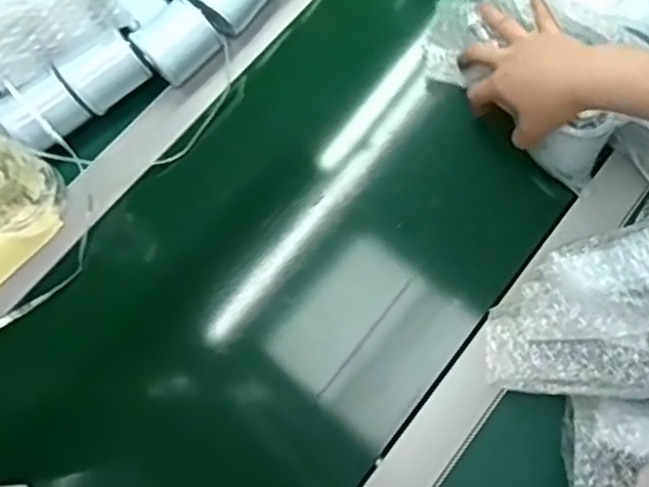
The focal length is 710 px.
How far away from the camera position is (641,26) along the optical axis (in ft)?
1.71

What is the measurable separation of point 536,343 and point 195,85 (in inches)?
14.48

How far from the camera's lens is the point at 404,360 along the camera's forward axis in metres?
2.45

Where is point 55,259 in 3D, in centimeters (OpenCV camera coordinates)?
(-21.4, 0.8, 63.9)

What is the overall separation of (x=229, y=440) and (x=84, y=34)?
70.9 cm

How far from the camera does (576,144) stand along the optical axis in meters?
0.54

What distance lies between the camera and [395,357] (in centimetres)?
250.8

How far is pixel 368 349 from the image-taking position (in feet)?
8.24

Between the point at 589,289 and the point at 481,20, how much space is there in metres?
0.24

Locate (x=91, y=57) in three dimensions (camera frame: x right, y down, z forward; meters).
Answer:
(-0.189, -0.157, 0.613)

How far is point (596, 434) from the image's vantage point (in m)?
0.46

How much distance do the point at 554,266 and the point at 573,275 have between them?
15 mm

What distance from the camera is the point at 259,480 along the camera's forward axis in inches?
46.92

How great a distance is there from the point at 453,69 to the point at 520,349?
0.25 metres

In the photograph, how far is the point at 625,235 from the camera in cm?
48.1

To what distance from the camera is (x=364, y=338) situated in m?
2.54

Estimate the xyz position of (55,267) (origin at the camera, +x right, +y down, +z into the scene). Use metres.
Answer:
(-0.213, 0.014, 0.636)
